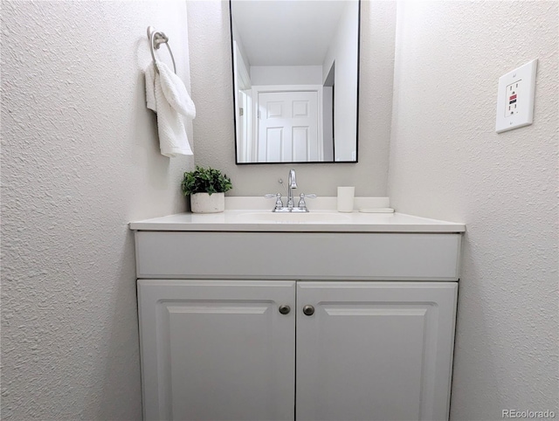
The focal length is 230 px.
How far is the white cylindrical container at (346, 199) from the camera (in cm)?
111.0
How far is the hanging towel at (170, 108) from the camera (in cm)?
79.8
